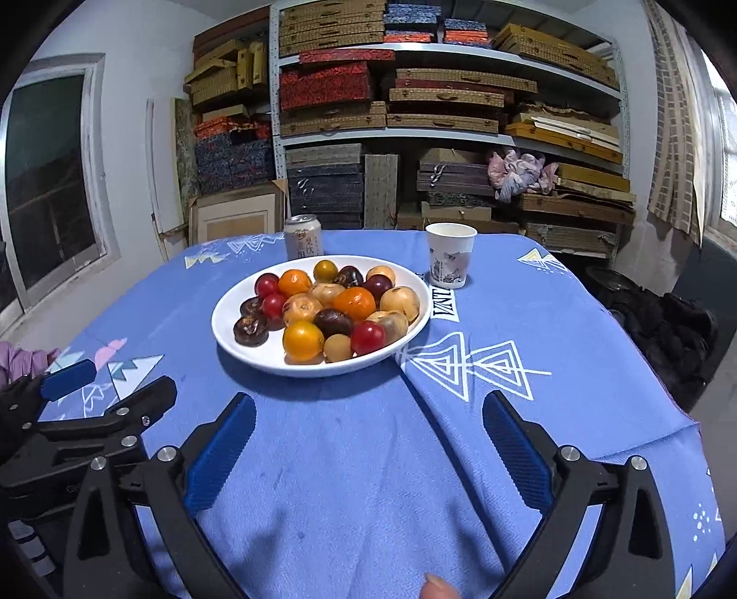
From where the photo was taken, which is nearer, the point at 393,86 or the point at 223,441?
the point at 223,441

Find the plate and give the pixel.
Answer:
(225,334)

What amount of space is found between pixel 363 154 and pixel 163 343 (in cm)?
128.0

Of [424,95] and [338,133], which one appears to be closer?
[424,95]

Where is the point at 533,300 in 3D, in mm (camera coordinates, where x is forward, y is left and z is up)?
(361, -236, 21)

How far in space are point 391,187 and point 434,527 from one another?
139.8cm

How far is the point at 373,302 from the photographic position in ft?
0.99

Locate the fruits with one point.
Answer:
(329, 308)

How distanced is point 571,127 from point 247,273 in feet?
5.01

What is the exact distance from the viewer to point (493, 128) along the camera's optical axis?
102.3 cm

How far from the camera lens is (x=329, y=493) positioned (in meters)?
0.16

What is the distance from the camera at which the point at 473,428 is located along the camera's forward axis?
0.20 meters

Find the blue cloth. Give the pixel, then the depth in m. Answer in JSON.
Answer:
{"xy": [530, 312], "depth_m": 0.334}

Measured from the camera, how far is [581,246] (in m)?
1.13

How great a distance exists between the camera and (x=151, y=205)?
1.11 m

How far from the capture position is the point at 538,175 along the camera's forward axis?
1.05 meters

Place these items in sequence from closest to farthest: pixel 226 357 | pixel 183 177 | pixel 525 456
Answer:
1. pixel 525 456
2. pixel 226 357
3. pixel 183 177

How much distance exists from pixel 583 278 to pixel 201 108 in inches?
96.48

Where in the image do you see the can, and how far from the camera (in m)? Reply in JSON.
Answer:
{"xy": [302, 237], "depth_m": 0.442}

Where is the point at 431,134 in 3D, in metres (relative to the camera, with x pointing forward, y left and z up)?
(1.100, -0.285, 0.836)

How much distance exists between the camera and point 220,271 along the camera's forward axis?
50.0cm
